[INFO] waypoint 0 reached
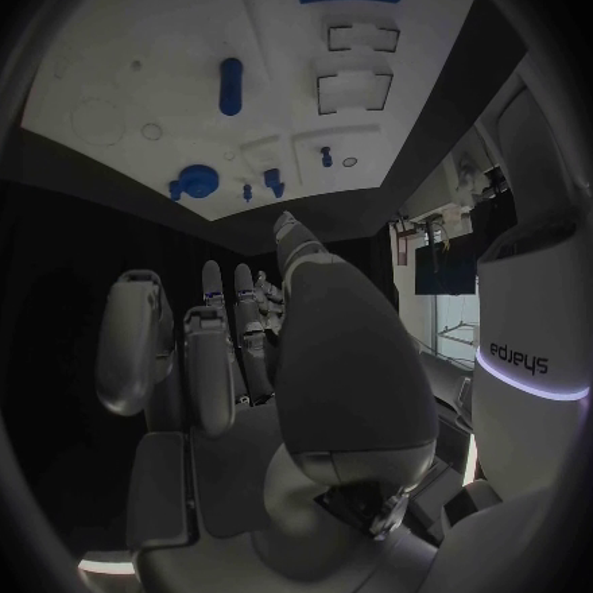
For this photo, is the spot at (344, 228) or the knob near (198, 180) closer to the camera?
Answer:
The knob near (198, 180).
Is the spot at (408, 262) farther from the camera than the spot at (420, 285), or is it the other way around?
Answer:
The spot at (408, 262).
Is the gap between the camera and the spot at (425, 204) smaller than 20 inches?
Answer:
No.
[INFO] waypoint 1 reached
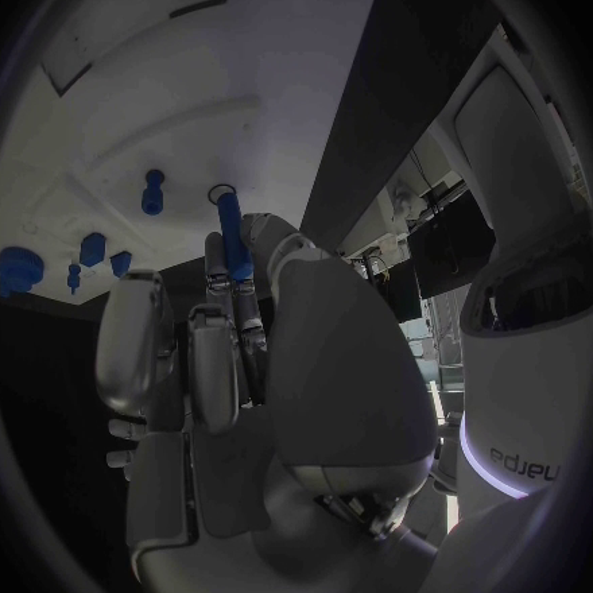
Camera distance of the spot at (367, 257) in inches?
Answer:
51.8 inches.
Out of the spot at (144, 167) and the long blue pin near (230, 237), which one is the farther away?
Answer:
The long blue pin near (230, 237).
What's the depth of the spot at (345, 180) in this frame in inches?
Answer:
6.7 inches.
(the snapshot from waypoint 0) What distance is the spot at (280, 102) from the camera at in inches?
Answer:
5.5 inches.
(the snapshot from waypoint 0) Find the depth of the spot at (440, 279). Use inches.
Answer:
45.6 inches.
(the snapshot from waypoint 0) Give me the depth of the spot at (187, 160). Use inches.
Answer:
7.2 inches.
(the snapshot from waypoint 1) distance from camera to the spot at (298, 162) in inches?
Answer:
5.0 inches.
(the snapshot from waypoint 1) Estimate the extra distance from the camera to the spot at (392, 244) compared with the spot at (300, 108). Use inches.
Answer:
43.0 inches.
